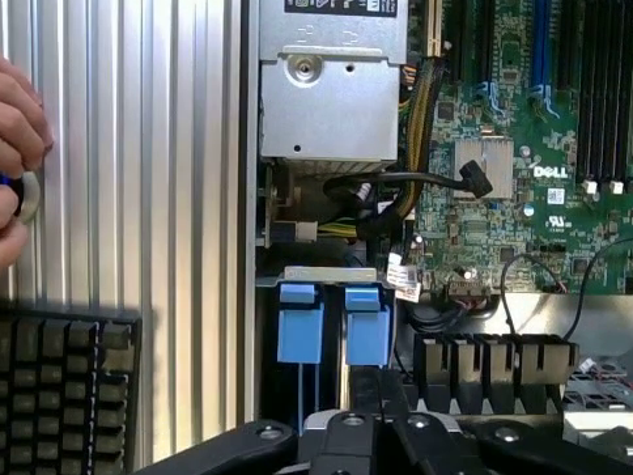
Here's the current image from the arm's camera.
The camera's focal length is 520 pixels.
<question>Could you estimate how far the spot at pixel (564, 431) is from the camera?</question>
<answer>I'd estimate 31.5 centimetres.</answer>
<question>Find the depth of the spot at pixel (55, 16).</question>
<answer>39.9 centimetres, roughly.</answer>
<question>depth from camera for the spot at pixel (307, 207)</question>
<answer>I'd say 37.9 centimetres.</answer>
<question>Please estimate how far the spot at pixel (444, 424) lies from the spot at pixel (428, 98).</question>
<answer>22.8 centimetres or so.</answer>
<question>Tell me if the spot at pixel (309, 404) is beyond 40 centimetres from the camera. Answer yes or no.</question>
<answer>No</answer>
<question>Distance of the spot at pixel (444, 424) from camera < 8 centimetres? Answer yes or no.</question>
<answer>No</answer>
